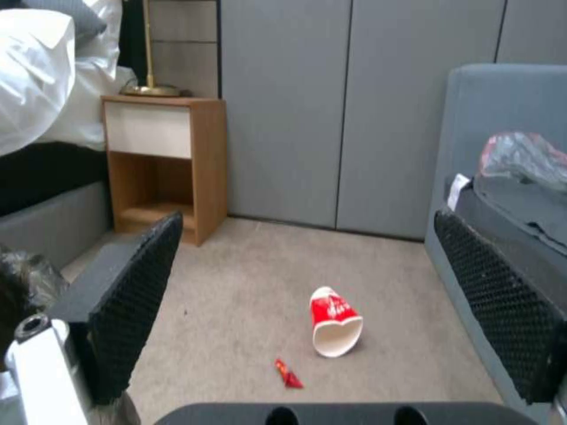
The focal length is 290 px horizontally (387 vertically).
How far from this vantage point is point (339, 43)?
1182 mm

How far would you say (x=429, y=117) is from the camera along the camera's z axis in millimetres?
1188

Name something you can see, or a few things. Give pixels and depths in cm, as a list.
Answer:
- small red scrap [288,374]: 64.7 cm

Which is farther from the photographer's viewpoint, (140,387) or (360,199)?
(360,199)

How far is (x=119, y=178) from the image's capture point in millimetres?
1172

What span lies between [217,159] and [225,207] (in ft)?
0.671

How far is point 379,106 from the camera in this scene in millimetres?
1213

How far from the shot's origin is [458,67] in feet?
3.691

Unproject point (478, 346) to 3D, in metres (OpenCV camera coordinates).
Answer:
(0.503, 0.258, 0.724)

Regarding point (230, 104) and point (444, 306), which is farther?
point (230, 104)

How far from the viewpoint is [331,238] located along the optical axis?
129.7 cm

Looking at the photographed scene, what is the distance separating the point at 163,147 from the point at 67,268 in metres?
0.446

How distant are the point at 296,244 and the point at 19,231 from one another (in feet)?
2.994

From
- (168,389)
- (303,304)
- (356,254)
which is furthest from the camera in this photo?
(356,254)

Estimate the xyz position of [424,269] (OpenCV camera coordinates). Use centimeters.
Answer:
(55.0, 16.8, 110.3)

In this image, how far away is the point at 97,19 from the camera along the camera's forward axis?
105.1 cm

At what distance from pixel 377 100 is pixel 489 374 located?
0.842m

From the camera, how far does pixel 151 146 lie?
1.082 metres
